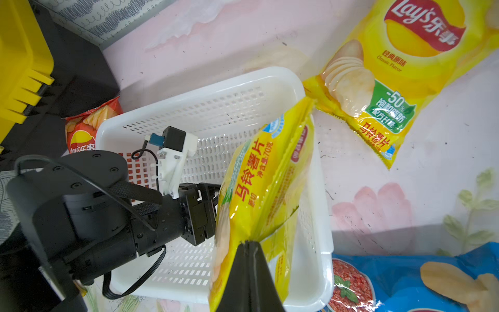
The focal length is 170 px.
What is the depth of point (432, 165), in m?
0.242
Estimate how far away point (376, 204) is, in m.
0.262
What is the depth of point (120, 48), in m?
0.435
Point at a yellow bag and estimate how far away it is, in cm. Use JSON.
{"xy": [418, 42], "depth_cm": 19.4}
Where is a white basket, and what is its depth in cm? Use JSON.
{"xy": [222, 112], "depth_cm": 27.7}
